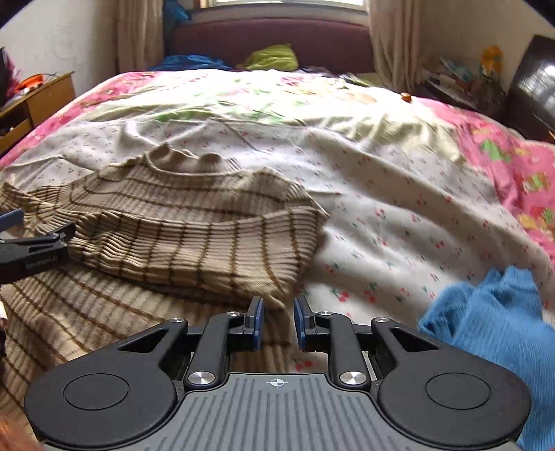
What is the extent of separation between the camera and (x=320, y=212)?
0.269m

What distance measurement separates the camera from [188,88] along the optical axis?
722mm

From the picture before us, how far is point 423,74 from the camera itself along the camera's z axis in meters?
1.238

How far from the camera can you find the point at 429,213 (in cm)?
29.8

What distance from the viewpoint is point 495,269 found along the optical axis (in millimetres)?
244

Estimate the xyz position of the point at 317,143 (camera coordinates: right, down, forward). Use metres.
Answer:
(0.065, -0.162, 0.408)

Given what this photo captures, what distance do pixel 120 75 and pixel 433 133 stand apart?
4.641ft

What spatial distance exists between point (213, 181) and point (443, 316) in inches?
11.19

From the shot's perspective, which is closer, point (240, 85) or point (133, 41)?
point (240, 85)

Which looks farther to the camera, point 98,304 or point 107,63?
point 107,63

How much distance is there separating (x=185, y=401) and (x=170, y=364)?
0.88 inches

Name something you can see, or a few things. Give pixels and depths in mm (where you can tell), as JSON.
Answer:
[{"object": "blue knit garment", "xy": [496, 323]}, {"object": "pink floral quilt", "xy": [520, 163]}, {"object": "cherry-print sheet", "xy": [399, 222], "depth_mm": 284}]

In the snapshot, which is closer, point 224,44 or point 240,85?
point 240,85

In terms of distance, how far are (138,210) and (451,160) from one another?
0.535 meters

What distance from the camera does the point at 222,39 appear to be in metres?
1.542

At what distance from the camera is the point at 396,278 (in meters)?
0.224

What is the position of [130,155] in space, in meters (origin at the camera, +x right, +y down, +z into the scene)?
(-0.264, -0.152, 0.392)

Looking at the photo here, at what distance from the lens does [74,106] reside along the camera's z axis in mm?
708
